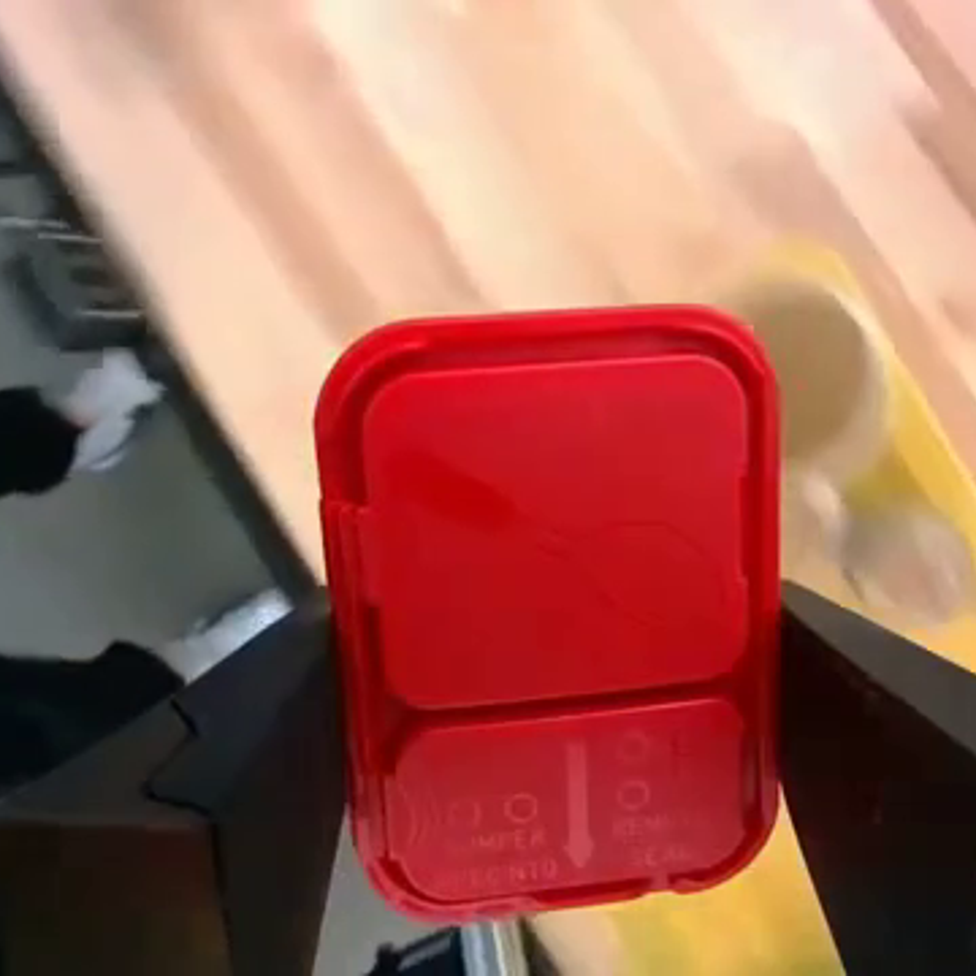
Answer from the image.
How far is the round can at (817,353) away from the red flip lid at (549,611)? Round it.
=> 0.17 m
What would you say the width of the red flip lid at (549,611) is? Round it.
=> 0.05 m
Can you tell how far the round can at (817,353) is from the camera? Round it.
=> 0.23 m
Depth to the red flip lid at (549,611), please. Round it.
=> 0.09 m
